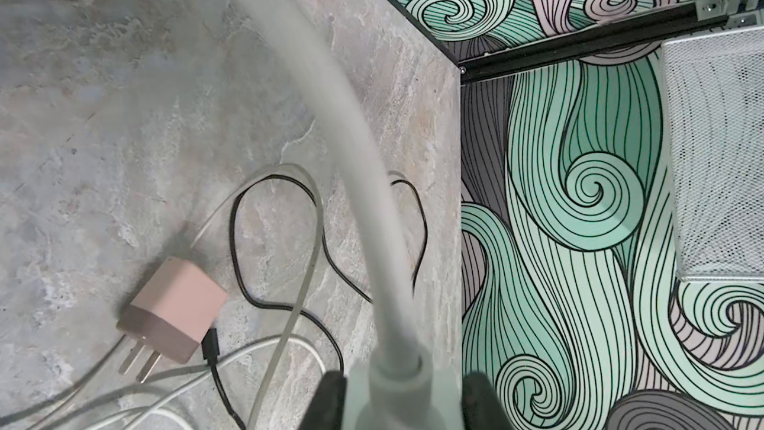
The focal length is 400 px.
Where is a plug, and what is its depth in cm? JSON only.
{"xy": [167, 317], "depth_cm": 22.5}
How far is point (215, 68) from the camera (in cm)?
29.9
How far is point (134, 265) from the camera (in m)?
0.242
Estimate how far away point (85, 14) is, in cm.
23.4
